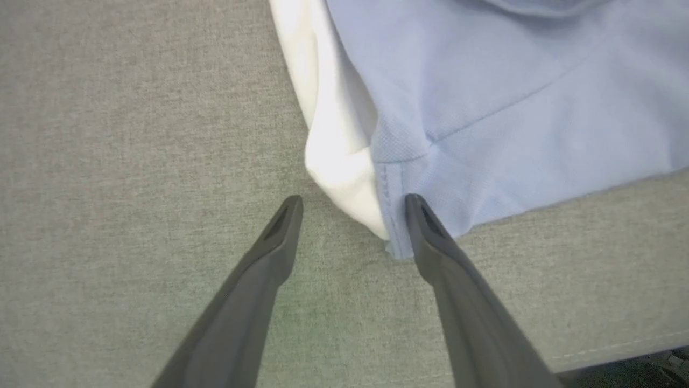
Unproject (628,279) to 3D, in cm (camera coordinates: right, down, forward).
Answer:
(12.7, 4.3, 11.0)

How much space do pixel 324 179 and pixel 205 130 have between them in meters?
0.06

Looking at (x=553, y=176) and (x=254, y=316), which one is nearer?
(x=254, y=316)

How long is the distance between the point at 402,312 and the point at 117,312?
0.13 metres

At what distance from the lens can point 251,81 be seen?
11.7cm

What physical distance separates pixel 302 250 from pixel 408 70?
0.293ft

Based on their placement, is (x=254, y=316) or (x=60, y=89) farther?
(x=60, y=89)

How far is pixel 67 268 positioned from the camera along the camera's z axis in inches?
4.58

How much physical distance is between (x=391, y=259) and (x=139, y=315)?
0.12 metres

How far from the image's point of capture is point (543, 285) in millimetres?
111

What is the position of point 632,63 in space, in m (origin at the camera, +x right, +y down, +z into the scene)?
(0.133, -0.056, 0.113)

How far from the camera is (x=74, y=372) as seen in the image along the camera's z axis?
0.12m

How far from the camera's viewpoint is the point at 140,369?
116 mm

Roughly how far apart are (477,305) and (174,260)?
12.0 centimetres

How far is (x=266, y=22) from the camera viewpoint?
0.12m

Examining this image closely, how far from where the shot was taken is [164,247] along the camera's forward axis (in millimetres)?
115

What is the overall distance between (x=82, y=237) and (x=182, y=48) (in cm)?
10.0

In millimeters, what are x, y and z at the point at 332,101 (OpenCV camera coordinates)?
(-4, -33, 103)

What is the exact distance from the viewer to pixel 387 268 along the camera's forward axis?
0.11 m

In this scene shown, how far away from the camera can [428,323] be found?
11.2 cm

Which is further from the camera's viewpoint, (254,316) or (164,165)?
(164,165)
